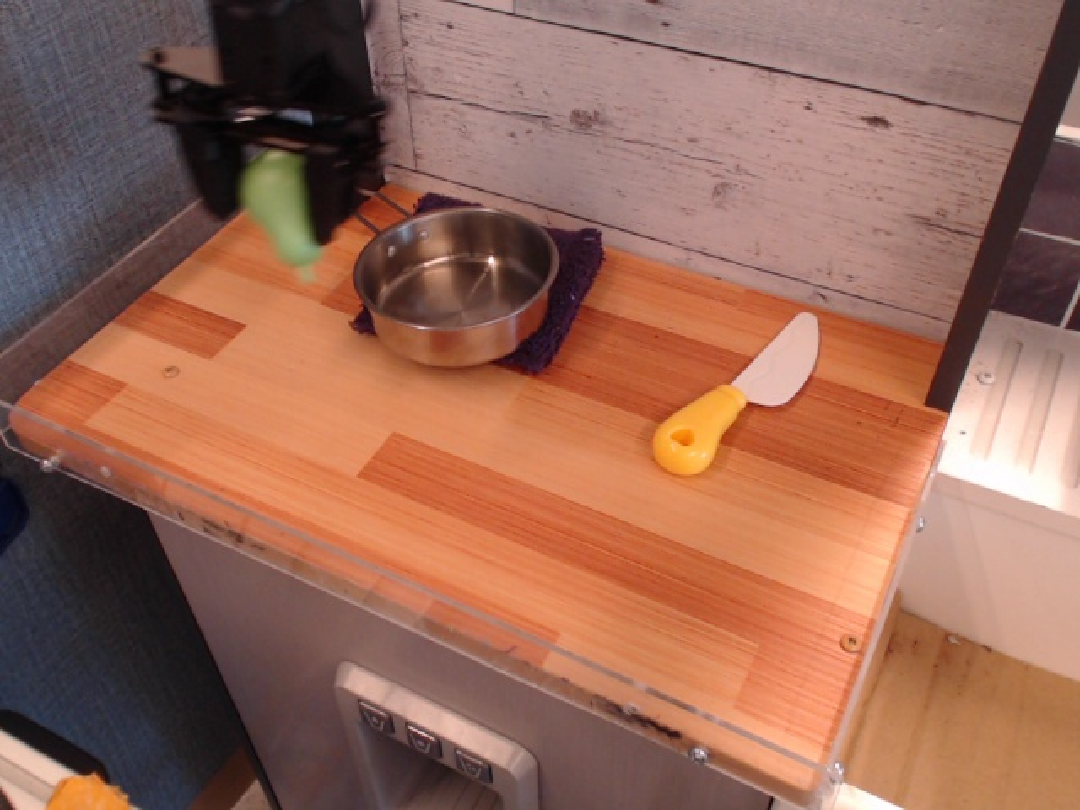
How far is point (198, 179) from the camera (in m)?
0.431
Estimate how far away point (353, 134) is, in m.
0.411
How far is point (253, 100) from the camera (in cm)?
39.5
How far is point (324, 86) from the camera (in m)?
0.405
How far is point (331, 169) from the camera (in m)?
0.407
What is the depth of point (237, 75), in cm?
39.2
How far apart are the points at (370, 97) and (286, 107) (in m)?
0.033
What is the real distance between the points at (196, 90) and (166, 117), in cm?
2.0
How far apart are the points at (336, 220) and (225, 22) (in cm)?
8.7
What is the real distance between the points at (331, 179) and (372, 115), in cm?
3.3
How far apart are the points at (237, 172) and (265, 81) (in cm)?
6.8
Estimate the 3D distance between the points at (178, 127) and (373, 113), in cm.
8.4
